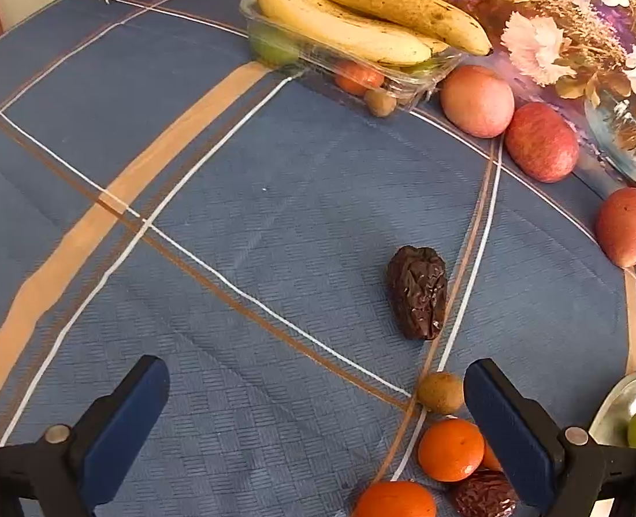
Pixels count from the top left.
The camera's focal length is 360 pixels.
Checking: how far is point (558, 235) from my camera right now? I need it in centimeters. Answer in a sentence. Answer: In camera coordinates, point (558, 235) has a depth of 26.6 centimeters.
Can you tell how far point (70, 393) is from the camera? I need it in centimeters. Answer in a sentence. Answer: The camera is separated from point (70, 393) by 14.9 centimeters.
What's the z-distance of point (457, 108) from the camera? I need it in centimeters. Answer in a sentence. Answer: The distance from the camera to point (457, 108) comes out to 28.3 centimeters.
How far into the scene is point (389, 416), counting from the camera? I need it in centimeters. Answer in a sentence. Answer: Measured from the camera, point (389, 416) is 18.1 centimeters away.
So how far away from us is point (573, 431) in this picture? I need it in centimeters. Answer in a sentence. Answer: Point (573, 431) is at a depth of 6.3 centimeters.
